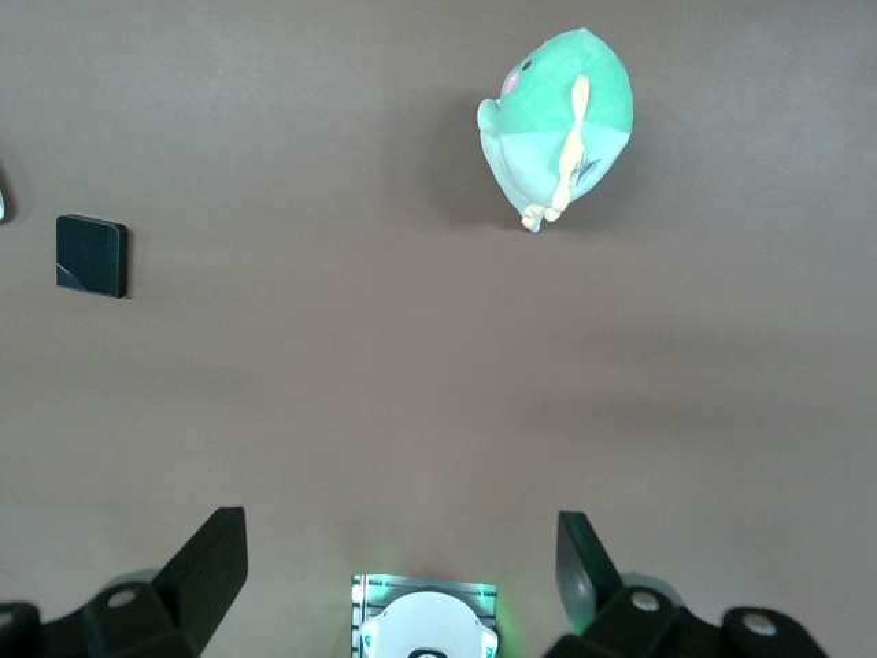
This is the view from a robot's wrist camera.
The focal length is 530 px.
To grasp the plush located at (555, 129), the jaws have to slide right.
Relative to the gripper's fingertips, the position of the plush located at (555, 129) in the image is higher.
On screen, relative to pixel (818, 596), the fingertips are higher.
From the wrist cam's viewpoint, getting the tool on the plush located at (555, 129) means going up.
